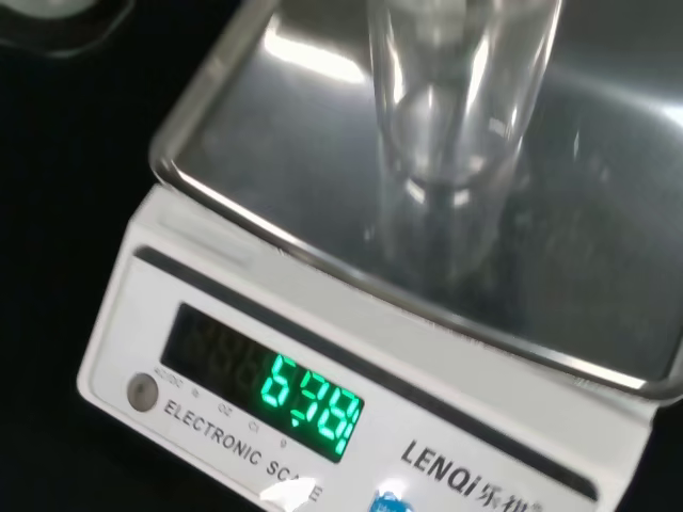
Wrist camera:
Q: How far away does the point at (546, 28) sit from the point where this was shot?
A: 23.2 centimetres
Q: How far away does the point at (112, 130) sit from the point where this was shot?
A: 32.2 centimetres
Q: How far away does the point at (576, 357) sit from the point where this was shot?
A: 19.2 centimetres
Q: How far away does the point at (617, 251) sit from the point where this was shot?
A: 20.6 centimetres
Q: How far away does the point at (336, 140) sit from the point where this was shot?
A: 23.3 centimetres
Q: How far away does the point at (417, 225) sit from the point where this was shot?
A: 21.6 centimetres
